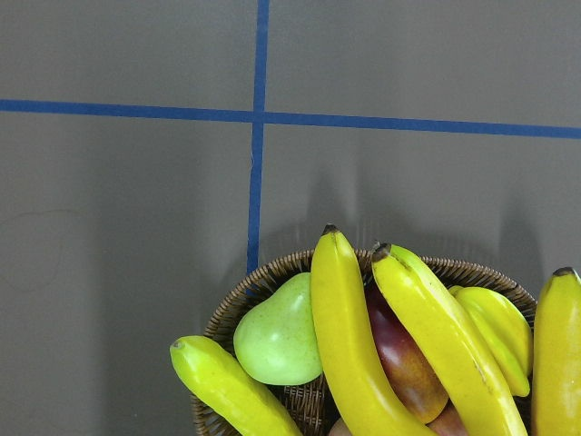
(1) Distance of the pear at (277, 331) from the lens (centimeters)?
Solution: 31.1 centimeters.
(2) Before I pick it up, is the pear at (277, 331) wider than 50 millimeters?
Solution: yes
